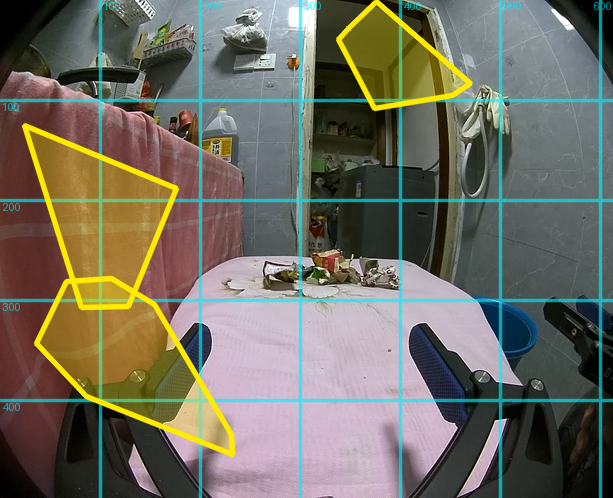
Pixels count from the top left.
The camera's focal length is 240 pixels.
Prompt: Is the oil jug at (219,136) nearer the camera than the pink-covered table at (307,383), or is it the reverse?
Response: the pink-covered table

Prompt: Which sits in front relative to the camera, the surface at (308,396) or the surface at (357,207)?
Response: the surface at (308,396)

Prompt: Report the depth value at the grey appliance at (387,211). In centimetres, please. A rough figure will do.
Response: approx. 128 cm

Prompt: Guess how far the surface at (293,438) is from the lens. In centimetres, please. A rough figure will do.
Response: approx. 12 cm

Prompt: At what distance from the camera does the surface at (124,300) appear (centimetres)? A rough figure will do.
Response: approx. 19 cm

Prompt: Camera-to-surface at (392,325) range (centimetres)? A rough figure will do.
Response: approx. 24 cm

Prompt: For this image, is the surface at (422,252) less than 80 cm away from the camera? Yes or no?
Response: no

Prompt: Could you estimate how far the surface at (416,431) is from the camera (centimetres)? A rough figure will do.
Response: approx. 11 cm

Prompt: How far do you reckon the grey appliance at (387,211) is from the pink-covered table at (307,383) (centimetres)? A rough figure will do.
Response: approx. 125 cm

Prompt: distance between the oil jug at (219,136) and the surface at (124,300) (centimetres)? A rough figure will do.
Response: approx. 71 cm

